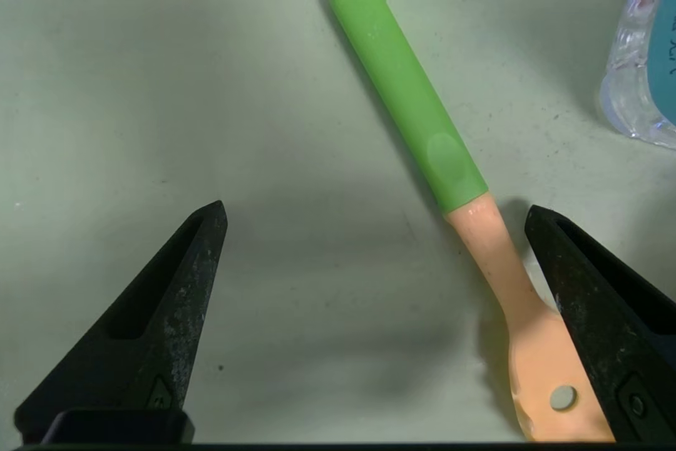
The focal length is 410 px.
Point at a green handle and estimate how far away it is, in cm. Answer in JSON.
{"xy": [417, 111], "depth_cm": 11.6}
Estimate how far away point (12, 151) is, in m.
0.13
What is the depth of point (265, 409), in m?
0.14
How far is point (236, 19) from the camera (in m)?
0.13
